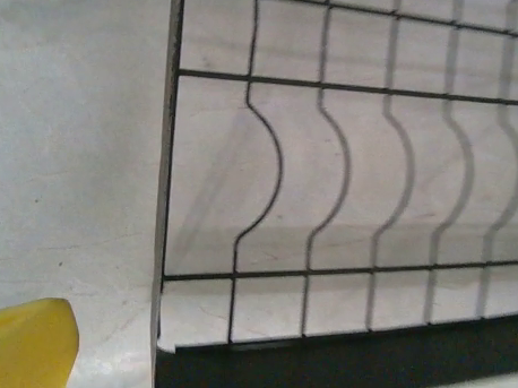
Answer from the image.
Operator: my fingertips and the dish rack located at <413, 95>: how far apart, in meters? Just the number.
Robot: 0.182
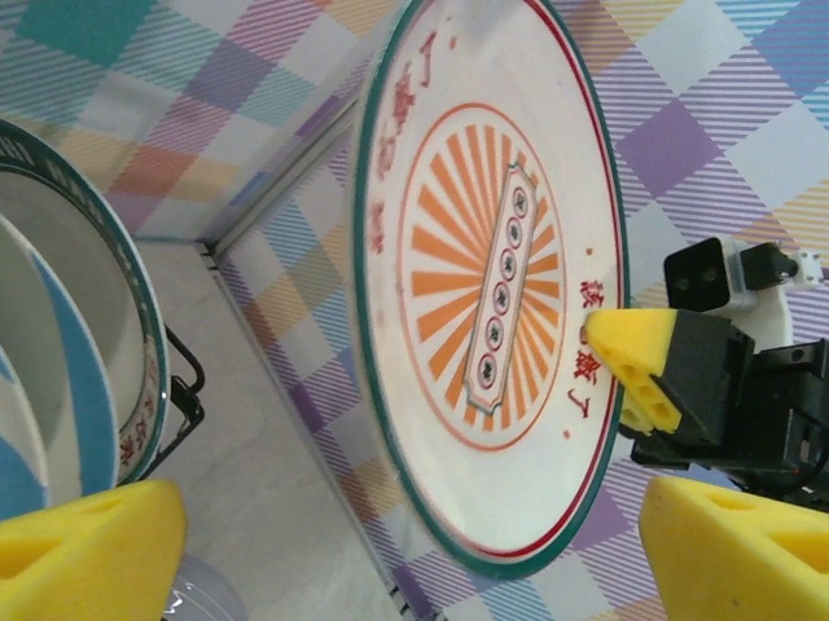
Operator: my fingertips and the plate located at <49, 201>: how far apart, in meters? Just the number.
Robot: 0.225
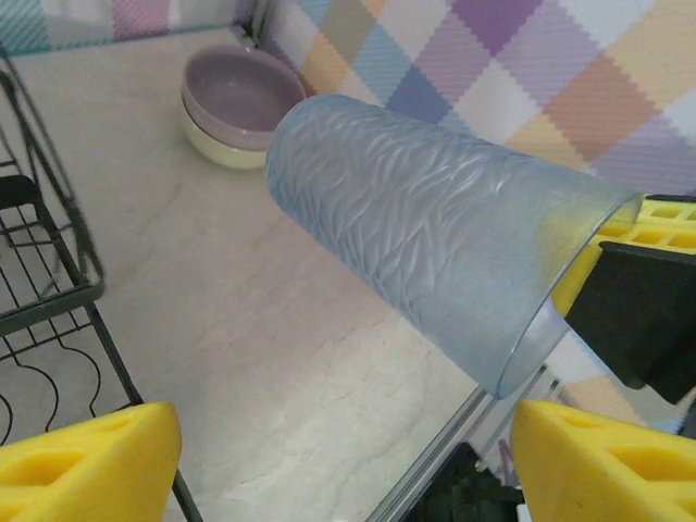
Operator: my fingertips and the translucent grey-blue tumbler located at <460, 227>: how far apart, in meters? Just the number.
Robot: 0.075
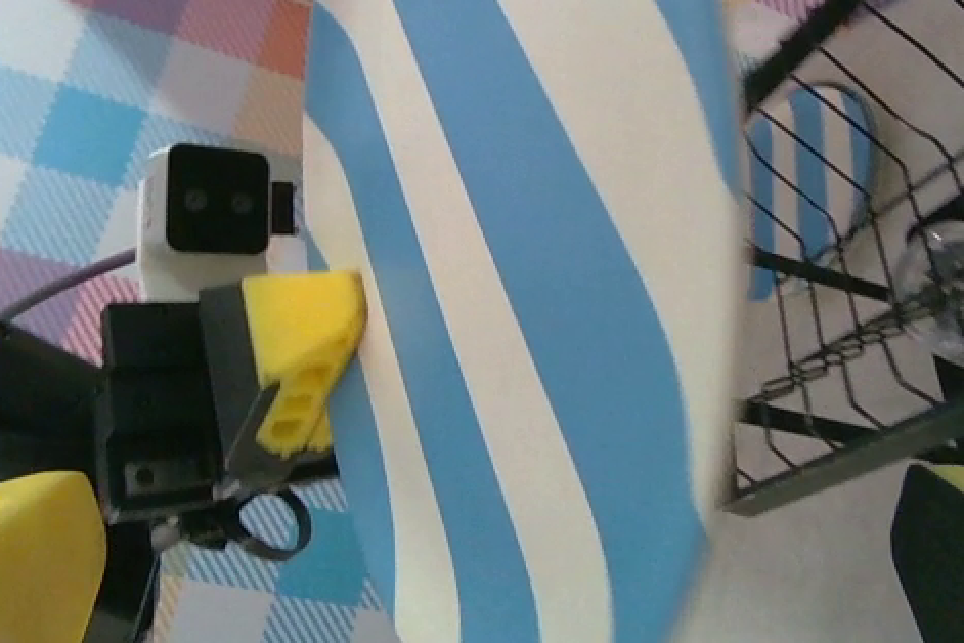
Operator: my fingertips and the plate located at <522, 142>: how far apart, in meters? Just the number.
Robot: 0.065
